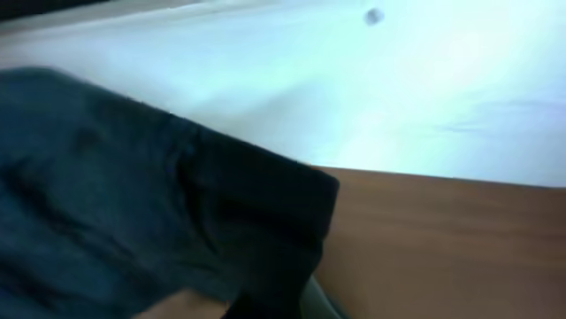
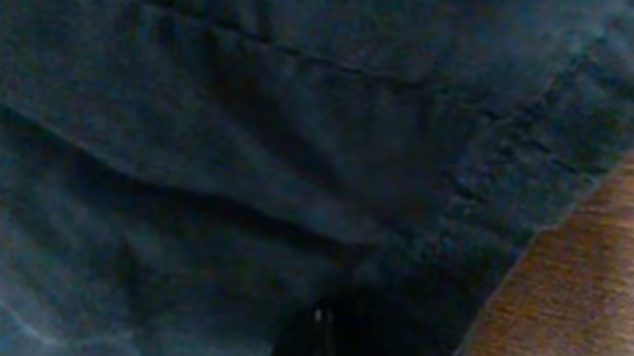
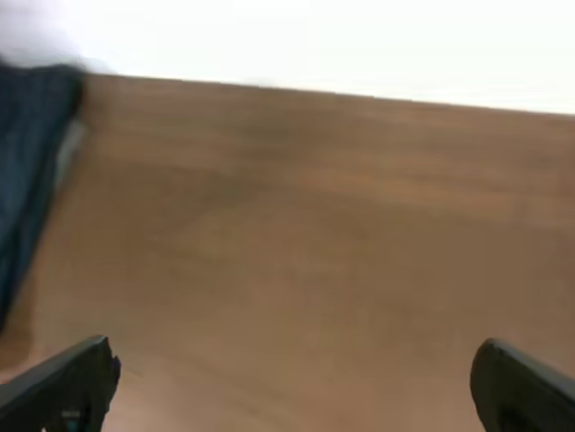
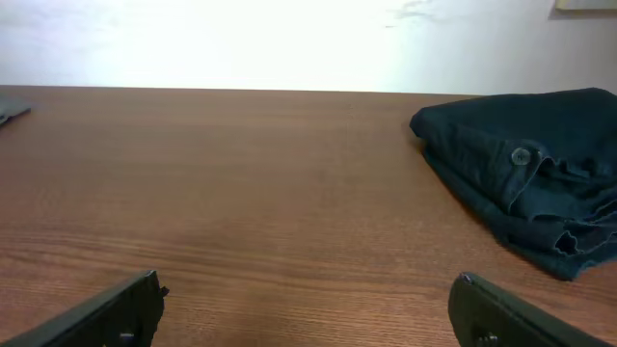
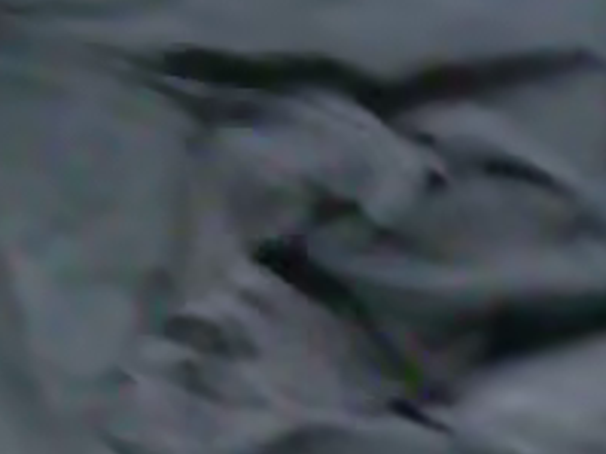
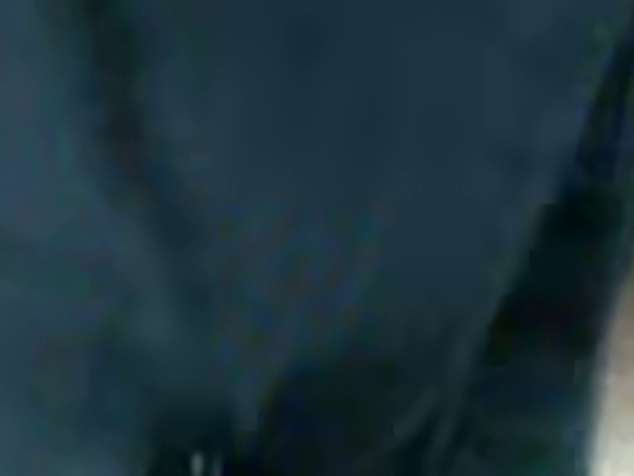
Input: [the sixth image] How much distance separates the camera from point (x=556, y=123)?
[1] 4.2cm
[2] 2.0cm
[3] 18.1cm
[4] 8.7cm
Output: 4
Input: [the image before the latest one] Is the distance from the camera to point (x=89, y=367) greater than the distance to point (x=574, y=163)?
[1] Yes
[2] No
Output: 1
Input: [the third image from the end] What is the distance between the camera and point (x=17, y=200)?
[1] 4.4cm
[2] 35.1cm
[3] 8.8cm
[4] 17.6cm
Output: 2
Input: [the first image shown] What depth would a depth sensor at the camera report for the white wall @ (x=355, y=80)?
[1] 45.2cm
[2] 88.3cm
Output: 1
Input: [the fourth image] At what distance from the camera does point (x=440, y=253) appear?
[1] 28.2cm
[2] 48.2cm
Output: 1
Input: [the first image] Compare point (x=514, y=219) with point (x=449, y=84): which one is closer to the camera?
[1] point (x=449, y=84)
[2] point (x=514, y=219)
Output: 1
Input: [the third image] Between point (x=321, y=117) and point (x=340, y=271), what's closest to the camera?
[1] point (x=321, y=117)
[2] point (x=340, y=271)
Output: 2
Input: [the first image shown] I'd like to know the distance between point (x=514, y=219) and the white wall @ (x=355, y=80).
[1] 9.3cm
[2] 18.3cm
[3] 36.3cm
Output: 3
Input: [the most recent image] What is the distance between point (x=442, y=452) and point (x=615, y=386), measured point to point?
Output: 1.9cm
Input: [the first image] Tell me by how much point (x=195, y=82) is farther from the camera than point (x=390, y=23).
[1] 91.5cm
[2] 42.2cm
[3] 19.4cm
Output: 3
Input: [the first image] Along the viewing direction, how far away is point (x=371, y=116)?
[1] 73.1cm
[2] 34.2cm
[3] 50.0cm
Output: 3
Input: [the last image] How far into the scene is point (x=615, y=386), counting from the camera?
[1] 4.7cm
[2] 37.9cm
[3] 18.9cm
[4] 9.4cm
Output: 4
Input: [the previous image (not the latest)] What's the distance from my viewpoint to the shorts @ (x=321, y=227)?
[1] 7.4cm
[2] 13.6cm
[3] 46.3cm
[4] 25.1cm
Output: 4
